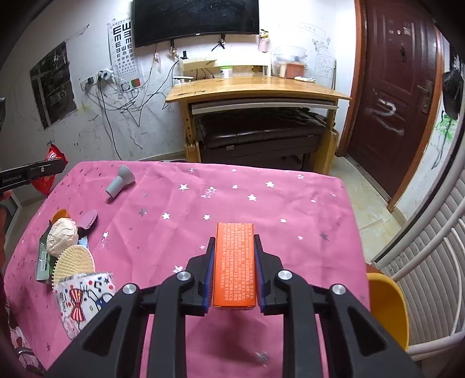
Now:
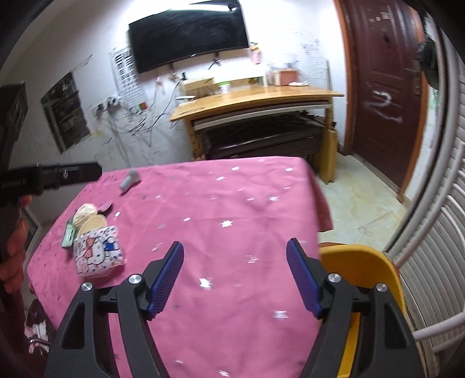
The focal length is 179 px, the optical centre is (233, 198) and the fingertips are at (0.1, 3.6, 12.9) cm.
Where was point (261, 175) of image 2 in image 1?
[304, 200]
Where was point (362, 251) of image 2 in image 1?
[380, 281]
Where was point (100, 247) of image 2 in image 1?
[94, 309]
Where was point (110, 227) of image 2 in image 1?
[103, 276]
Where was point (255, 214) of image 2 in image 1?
[308, 260]
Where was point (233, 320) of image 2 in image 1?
out of view
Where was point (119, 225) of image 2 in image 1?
[111, 258]
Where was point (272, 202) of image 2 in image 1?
[324, 243]
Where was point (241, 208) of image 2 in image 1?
[288, 250]
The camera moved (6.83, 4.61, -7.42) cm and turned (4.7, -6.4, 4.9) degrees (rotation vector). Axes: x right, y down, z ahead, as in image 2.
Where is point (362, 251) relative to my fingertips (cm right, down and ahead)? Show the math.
Same point in image 1: (380, 281)
Lens distortion: too large to triangulate
Depth by eye ≈ 24.6 cm
Right of the camera ≈ 22.9 cm
Down from the camera ≈ 9.5 cm
Offset = (right, down, depth) − fingertips = (22.9, 9.5, 24.6) − (0.1, 3.6, 12.9) = (22.8, 5.9, 11.7) cm
Is that point where the fingertips would close? no
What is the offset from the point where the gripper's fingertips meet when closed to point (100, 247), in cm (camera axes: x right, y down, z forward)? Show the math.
Same point in image 1: (94, 309)
Lens distortion: too large to triangulate
Depth by eye ≈ 16.8 cm
Right of the camera ≈ -16.2 cm
Down from the camera ≈ 6.0 cm
Offset = (right, down, depth) − fingertips = (-16.2, 6.0, 16.8) − (0.1, 3.6, 12.9) = (-16.3, 2.4, 3.9) cm
Is that point where the fingertips would close? no
